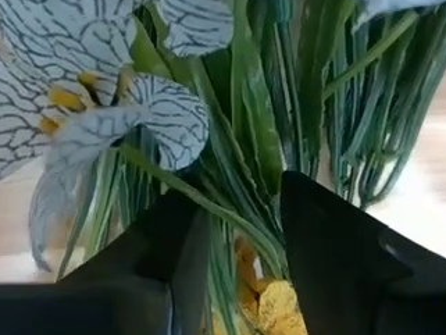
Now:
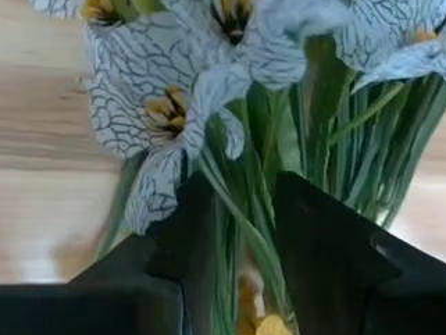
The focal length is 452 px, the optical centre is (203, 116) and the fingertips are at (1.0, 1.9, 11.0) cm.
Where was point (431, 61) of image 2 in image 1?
out of view
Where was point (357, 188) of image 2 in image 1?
[358, 134]
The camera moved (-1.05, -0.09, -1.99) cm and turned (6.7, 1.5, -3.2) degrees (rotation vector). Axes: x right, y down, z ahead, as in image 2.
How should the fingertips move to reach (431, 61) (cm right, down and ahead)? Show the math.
Match in image 1: out of view, so can't triangulate
Depth: about 11.2 cm
Right of the camera = (x - centre x) * depth / focal length = (431 - 203) * 11.2 / 452 = 5.6 cm
Down from the camera = (y - centre y) * depth / focal length = (61 - 116) * 11.2 / 452 = -1.4 cm
From the fingertips = (right, down, depth) - fingertips = (5.6, -1.4, 11.2) - (1.0, 1.9, 11.0) = (4.6, -3.3, 0.2) cm
Between the fingers? no
